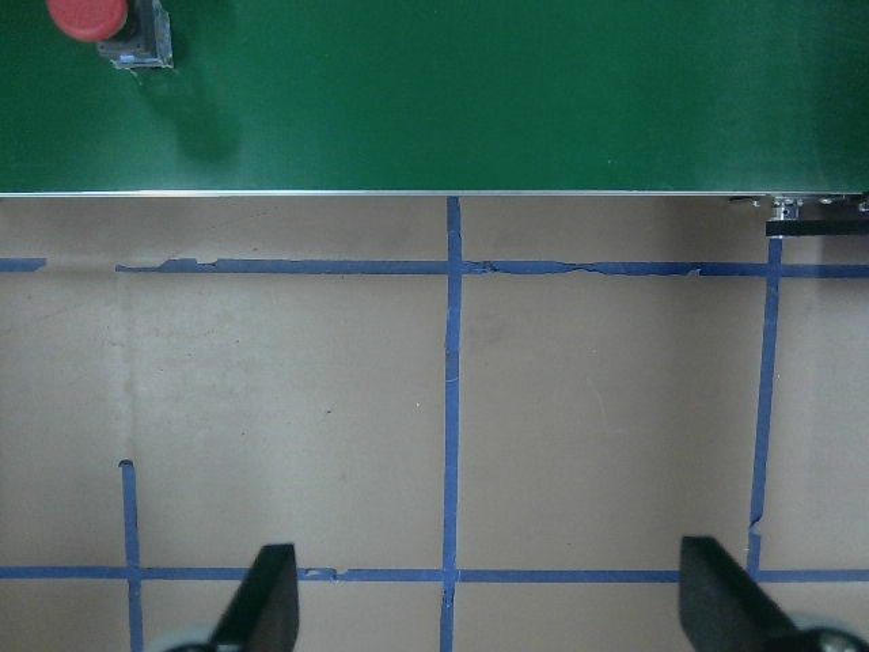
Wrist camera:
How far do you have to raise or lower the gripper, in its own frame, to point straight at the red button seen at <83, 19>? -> 19.5 centimeters up
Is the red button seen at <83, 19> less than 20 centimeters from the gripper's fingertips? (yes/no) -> no
